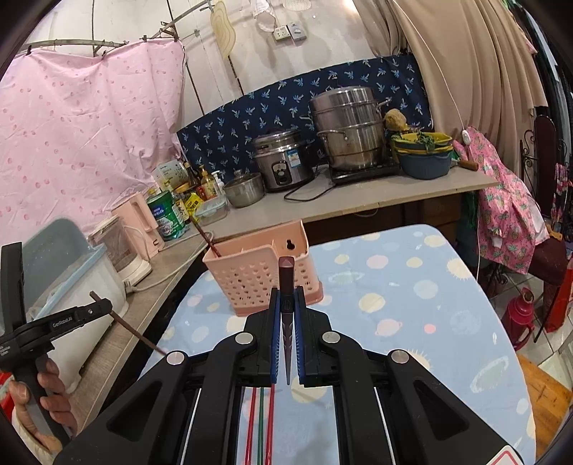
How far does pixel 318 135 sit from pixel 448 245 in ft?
2.076

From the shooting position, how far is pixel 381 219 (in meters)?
0.755

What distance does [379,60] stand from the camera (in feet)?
2.579

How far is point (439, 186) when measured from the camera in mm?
587

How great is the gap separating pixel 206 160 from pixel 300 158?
26.21 inches

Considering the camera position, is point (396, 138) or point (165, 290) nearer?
point (165, 290)

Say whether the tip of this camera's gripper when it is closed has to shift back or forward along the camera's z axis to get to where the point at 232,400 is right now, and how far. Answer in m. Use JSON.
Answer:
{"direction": "back", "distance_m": 0.084}

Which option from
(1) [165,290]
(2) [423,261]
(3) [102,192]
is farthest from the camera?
(3) [102,192]

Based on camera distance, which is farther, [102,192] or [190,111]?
[190,111]

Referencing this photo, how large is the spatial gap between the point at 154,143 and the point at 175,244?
0.655 metres

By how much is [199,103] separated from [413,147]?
1.232 meters

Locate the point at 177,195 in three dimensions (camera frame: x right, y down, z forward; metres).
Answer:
(-0.555, -0.225, 0.999)

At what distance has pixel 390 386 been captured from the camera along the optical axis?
0.167ft

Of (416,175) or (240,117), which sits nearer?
(416,175)

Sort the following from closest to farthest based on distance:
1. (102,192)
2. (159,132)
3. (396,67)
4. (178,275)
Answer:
(178,275) → (102,192) → (396,67) → (159,132)

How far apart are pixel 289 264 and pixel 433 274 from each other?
1.210 ft

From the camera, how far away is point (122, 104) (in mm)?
726

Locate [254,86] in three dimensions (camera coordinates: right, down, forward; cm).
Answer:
(-19.2, -89.2, 105.0)

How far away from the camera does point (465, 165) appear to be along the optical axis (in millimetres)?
644

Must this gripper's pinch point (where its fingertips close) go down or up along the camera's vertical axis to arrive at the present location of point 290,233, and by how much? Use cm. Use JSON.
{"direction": "up", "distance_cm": 4.8}

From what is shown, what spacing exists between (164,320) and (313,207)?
0.579 metres

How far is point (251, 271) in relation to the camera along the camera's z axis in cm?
37.3

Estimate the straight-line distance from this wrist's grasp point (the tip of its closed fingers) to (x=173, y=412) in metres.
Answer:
0.096

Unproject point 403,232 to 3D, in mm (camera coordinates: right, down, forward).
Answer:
(283, -19, 496)

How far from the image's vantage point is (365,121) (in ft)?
2.246

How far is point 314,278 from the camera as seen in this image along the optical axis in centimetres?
38.9

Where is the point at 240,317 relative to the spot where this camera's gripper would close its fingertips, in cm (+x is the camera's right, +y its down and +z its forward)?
(-10.0, 12.3, 30.1)
